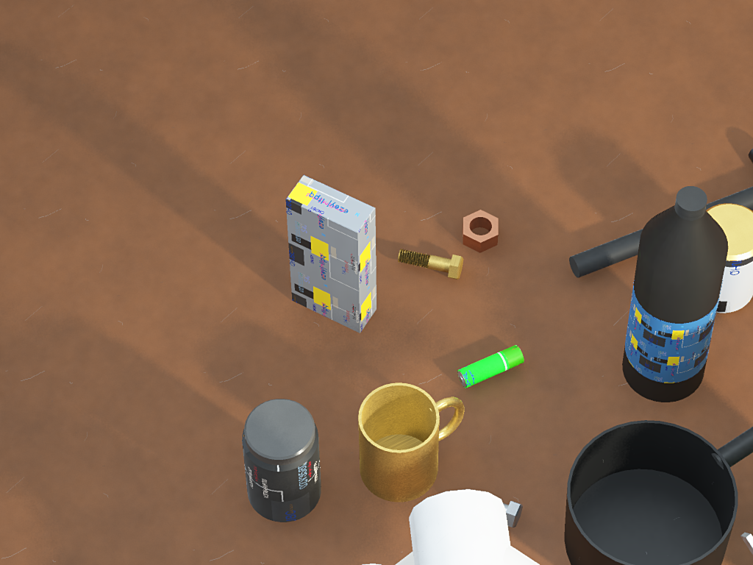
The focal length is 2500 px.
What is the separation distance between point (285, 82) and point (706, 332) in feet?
2.04

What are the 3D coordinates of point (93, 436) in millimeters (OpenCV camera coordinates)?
(-299, 163, 2639)

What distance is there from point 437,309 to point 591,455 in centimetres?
28.0

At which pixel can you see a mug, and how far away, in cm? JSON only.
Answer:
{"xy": [402, 440], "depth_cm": 263.0}

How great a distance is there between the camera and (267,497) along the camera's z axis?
2.54m

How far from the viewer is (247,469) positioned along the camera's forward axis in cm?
252.5

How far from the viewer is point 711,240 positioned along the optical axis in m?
2.46

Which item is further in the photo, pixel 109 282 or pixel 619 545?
pixel 109 282

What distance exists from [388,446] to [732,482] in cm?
36.6

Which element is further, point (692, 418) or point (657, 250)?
point (692, 418)

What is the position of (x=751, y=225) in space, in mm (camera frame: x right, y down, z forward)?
(397, -60, 2650)

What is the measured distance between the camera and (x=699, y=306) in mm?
2509

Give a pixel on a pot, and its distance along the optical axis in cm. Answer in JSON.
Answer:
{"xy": [652, 496], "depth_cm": 259.0}

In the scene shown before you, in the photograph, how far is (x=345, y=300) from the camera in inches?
105.10

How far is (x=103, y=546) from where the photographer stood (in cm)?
256.7

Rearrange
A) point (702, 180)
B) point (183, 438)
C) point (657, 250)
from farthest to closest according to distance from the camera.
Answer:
point (702, 180) > point (183, 438) > point (657, 250)

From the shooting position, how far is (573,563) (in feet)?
8.34

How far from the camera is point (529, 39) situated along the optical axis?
9.623 ft

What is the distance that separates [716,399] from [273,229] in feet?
1.73
